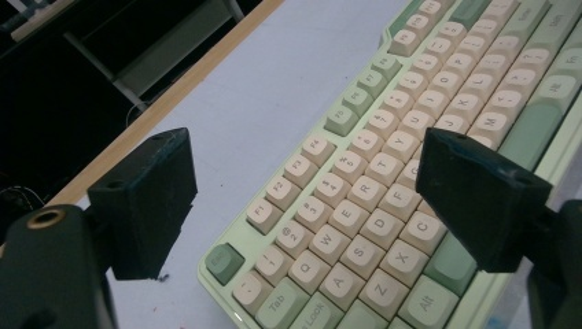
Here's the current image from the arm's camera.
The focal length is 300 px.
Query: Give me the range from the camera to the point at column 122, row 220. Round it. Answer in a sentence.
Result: Relative to the camera, the point at column 122, row 220 sits at a depth of 7 cm.
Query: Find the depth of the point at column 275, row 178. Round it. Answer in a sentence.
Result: The camera depth at the point at column 275, row 178 is 19 cm.
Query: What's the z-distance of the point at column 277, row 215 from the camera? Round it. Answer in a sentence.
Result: The photo places the point at column 277, row 215 at a depth of 19 cm.
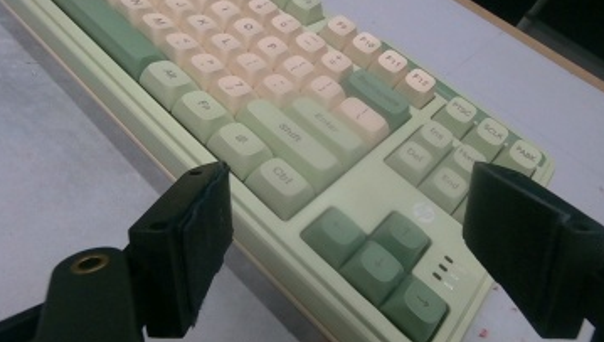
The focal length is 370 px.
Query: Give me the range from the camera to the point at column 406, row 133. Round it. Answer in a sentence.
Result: Relative to the camera, the point at column 406, row 133 sits at a depth of 18 cm.
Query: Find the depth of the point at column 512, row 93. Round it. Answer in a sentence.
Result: The camera depth at the point at column 512, row 93 is 30 cm.
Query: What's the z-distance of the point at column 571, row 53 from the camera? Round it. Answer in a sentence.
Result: The photo places the point at column 571, row 53 at a depth of 135 cm.
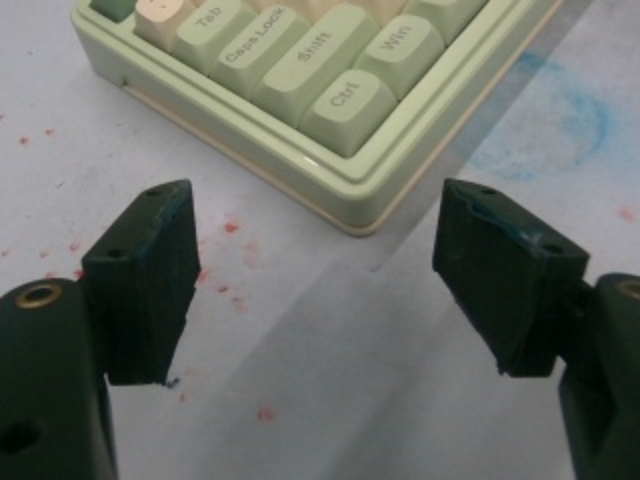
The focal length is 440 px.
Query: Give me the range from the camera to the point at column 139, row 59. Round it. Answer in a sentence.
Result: Relative to the camera, the point at column 139, row 59 sits at a depth of 14 cm.
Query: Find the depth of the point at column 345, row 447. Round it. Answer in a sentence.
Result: The camera depth at the point at column 345, row 447 is 11 cm.
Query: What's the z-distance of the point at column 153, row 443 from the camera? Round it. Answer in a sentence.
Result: The photo places the point at column 153, row 443 at a depth of 11 cm.
